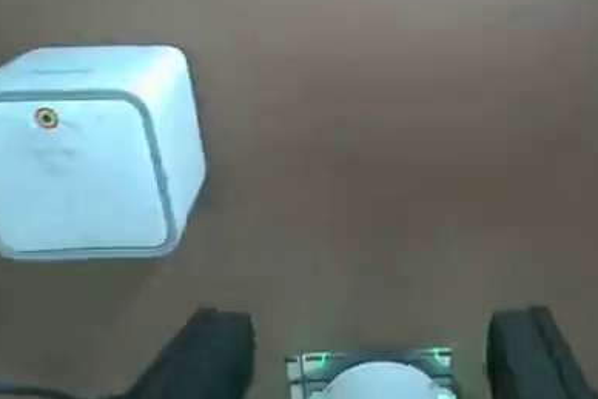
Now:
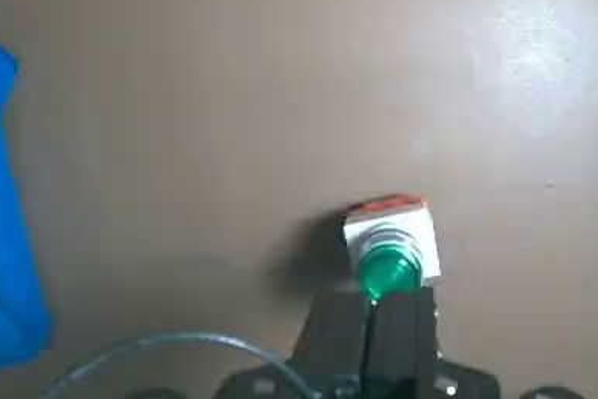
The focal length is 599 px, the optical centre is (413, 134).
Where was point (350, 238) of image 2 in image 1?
out of view
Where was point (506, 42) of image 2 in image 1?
out of view
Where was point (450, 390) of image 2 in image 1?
on the gripper
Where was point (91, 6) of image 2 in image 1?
out of view
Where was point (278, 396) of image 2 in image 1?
on the gripper
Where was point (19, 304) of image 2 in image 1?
out of view
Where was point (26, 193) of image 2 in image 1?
out of view
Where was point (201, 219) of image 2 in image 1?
out of view
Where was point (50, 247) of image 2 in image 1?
out of view
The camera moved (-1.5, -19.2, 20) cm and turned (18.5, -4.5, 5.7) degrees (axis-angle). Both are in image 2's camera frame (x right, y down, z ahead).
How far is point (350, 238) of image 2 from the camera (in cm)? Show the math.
Match in image 1: out of view, so can't triangulate
Estimated depth ≈ 25.2 cm
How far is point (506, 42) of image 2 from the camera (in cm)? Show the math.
Match in image 1: out of view, so can't triangulate
Estimated depth ≈ 28.7 cm
